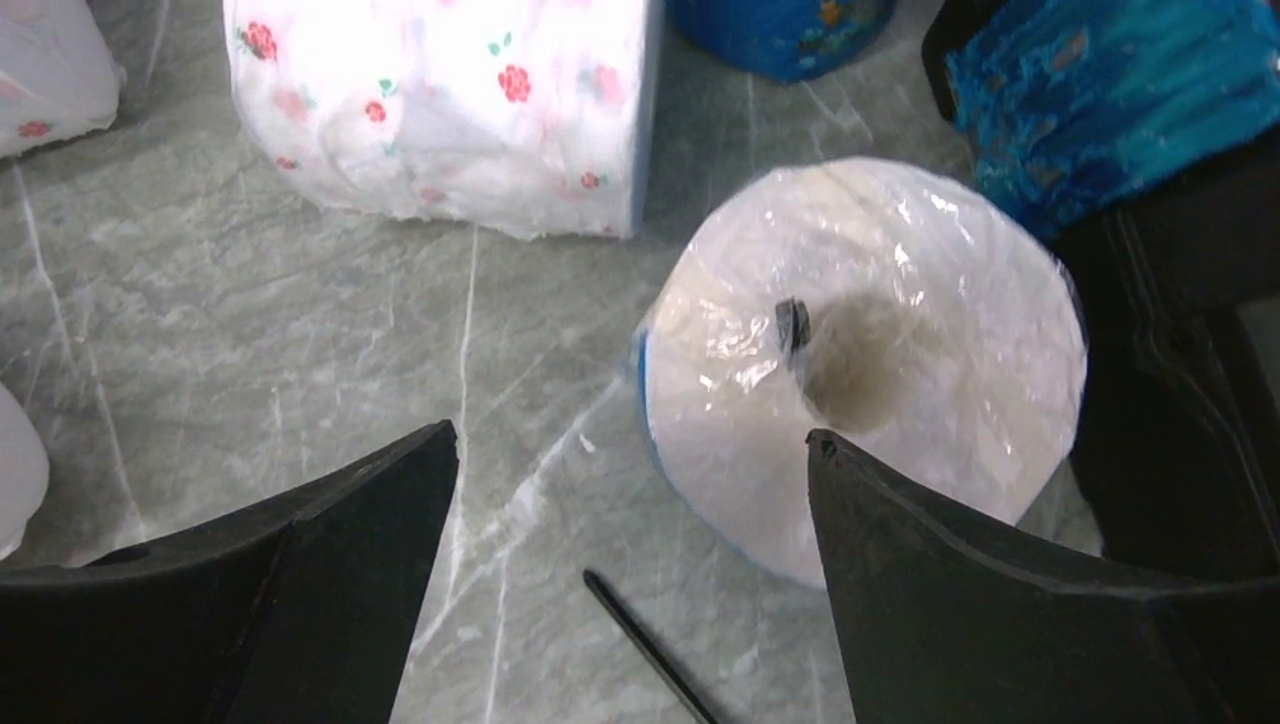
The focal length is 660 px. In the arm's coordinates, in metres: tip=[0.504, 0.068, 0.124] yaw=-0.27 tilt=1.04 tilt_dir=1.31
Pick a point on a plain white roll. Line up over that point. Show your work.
Plain white roll: at (935, 370)
Where the gripper would land: (644, 455)
Gap right in the image ≈ 0.076 m
Gap up in the image ≈ 0.018 m
Image right, in the arm's axes = (cos(yaw), sin(yaw)) = (cos(-0.27), sin(-0.27)) = (0.964, -0.267)
Image up, in the arm's axes = (-sin(yaw), cos(yaw)) = (0.267, 0.964)
Move = gap right × image right + gap up × image up = 0.076 × (0.964, -0.267) + 0.018 × (0.267, 0.964) = (0.078, -0.003) m
New position = tip + move = (0.504, 0.068) + (0.078, -0.003) = (0.582, 0.065) m
Length of the move = √(0.078² + (-0.003)²) = 0.078 m
Lined up before the move (within 0.02 m)? 0.078 ≥ 0.02, so no
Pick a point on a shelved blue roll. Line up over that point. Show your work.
Shelved blue roll: at (788, 38)
Where the gripper would land: (644, 455)
Gap right in the image ≈ 0.056 m
Gap up in the image ≈ 0.157 m
Image right, in the arm's axes = (cos(yaw), sin(yaw)) = (cos(-0.27), sin(-0.27)) = (0.964, -0.267)
Image up, in the arm's axes = (-sin(yaw), cos(yaw)) = (0.267, 0.964)
Move = gap right × image right + gap up × image up = 0.056 × (0.964, -0.267) + 0.157 × (0.267, 0.964) = (0.096, 0.136) m
New position = tip + move = (0.504, 0.068) + (0.096, 0.136) = (0.600, 0.204) m
Length of the move = √(0.096² + 0.136²) = 0.166 m
Lined up before the move (within 0.02 m)? 0.166 ≥ 0.02, so no
